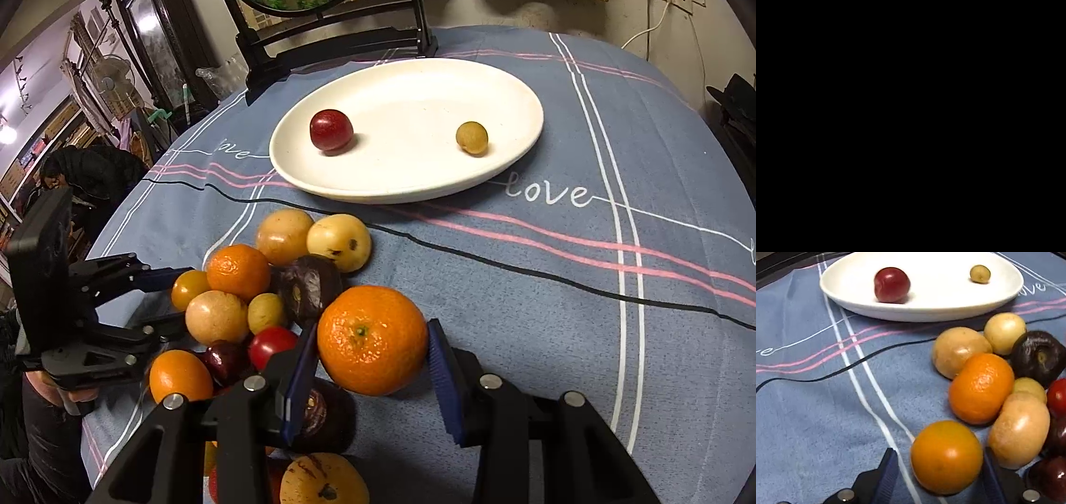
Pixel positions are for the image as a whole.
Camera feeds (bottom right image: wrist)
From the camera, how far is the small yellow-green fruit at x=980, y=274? 26.0cm
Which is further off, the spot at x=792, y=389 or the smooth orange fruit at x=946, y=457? the spot at x=792, y=389
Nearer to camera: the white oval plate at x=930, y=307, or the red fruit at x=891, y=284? the white oval plate
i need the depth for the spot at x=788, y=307 26.1cm
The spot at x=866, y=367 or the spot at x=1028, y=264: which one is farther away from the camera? the spot at x=1028, y=264
